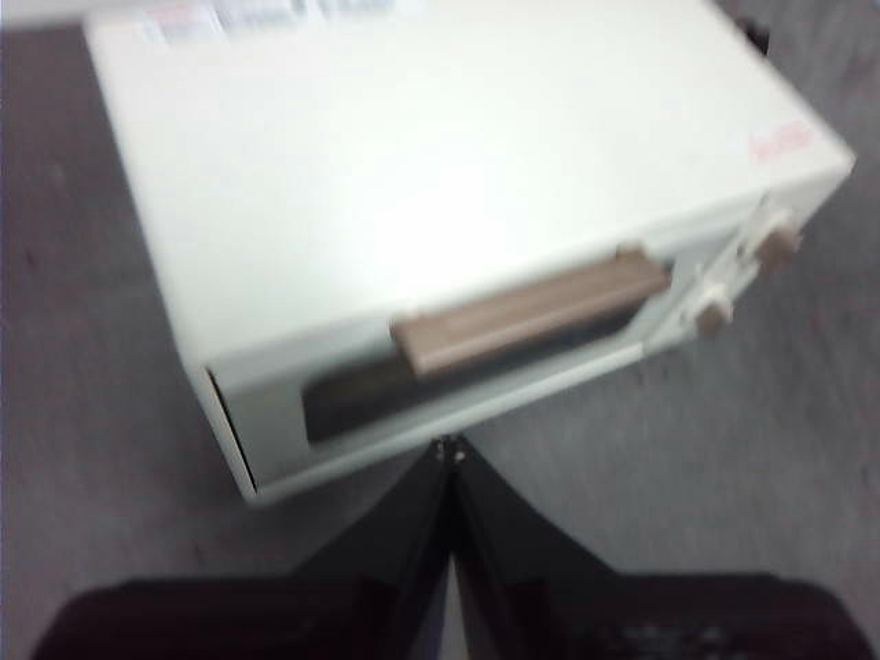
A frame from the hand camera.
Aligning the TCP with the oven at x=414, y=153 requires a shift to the left.
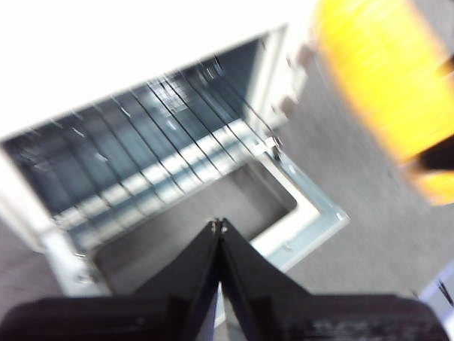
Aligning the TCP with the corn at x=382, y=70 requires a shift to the right.
